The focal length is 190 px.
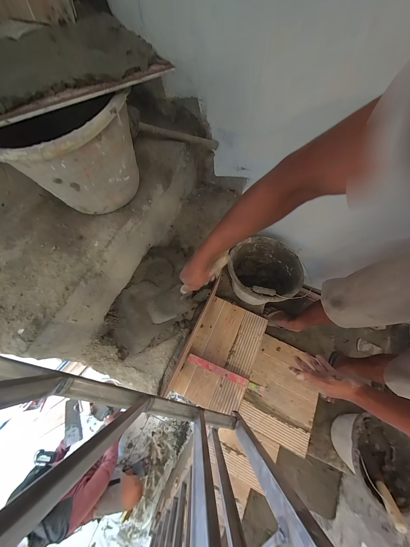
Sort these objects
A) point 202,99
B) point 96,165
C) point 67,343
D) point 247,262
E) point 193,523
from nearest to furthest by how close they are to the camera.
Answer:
point 193,523, point 96,165, point 67,343, point 202,99, point 247,262

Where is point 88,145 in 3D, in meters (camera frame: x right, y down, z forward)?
(-0.187, -0.205, 0.299)

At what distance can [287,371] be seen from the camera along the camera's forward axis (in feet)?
3.114

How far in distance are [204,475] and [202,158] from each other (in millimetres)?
836

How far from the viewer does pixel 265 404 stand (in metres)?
0.886

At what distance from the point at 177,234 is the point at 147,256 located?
6.16 inches

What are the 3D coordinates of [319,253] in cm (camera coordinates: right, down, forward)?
(52.2, -9.0, 85.2)

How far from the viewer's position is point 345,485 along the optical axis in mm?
935

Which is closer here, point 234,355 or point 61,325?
point 61,325

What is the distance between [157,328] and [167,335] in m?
0.035

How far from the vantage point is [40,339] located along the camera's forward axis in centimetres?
35.8

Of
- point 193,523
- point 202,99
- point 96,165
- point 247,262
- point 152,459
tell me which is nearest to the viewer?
point 193,523

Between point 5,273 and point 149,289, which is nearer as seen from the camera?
point 5,273

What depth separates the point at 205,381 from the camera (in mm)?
703

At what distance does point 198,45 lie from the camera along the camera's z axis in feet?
1.243

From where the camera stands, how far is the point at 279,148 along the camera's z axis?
0.490 m

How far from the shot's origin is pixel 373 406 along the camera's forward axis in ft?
1.208

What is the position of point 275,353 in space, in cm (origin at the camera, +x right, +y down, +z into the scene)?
(36.9, 41.9, 97.8)

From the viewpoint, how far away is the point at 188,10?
29.4cm

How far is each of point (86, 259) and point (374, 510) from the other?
145.6 cm

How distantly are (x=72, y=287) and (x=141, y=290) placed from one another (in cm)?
21.7

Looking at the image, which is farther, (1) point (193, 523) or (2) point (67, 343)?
(2) point (67, 343)

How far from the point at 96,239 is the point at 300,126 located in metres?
0.538
